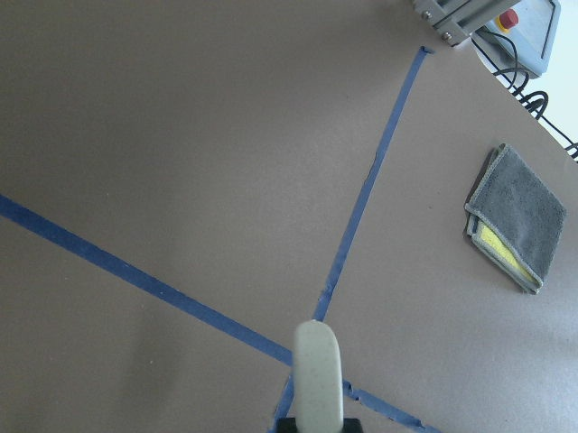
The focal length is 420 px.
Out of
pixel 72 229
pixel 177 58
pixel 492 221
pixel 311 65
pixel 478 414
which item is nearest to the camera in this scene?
pixel 72 229

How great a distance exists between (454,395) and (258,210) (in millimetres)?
245

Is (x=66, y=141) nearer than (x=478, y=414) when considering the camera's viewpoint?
Yes

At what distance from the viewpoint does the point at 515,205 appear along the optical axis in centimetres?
45.0

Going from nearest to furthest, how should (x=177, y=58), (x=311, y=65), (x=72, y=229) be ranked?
(x=72, y=229) → (x=177, y=58) → (x=311, y=65)

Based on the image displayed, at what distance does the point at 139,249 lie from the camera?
0.264m

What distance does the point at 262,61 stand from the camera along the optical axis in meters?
0.335

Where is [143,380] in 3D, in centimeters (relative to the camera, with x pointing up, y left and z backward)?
(-9.7, 8.8, -25.1)

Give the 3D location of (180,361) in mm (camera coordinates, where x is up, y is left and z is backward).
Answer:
(-89, 69, -264)

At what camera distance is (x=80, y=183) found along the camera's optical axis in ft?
0.832

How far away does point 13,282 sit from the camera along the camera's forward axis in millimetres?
228

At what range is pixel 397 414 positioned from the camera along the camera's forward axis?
339 mm

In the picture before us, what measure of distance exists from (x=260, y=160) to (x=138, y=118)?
0.090m

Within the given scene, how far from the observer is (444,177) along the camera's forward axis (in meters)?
0.420

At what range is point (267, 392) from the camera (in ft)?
0.947

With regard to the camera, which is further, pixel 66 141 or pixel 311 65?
pixel 311 65

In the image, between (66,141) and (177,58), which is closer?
(66,141)

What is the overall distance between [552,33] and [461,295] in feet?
2.009

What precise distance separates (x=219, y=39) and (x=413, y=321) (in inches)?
11.09

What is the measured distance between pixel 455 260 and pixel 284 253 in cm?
19.0

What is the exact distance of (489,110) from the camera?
47.9cm

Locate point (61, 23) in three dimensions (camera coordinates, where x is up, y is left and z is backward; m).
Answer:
(0.124, 0.144, -0.265)

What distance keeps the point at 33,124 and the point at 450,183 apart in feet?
1.178
